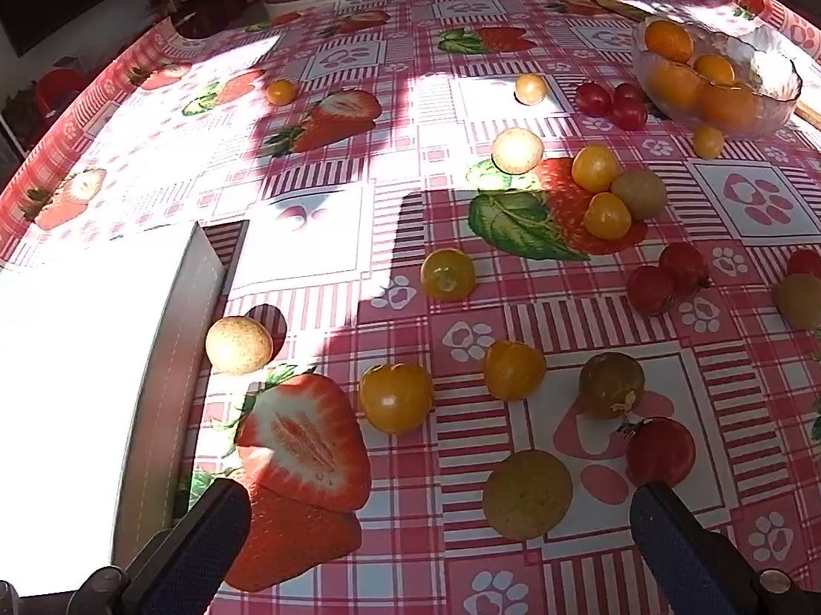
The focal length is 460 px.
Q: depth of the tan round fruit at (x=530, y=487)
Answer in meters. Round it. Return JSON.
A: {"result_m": 0.12}
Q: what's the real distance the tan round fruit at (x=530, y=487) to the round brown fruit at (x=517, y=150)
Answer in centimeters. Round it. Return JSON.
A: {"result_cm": 16}
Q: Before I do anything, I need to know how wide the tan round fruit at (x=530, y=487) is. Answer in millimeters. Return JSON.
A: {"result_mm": 27}
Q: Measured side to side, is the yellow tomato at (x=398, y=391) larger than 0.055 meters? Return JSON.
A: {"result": false}
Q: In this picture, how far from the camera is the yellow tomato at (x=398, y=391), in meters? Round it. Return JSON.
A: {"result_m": 0.14}
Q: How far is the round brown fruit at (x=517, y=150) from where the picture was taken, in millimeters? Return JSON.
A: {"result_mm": 208}
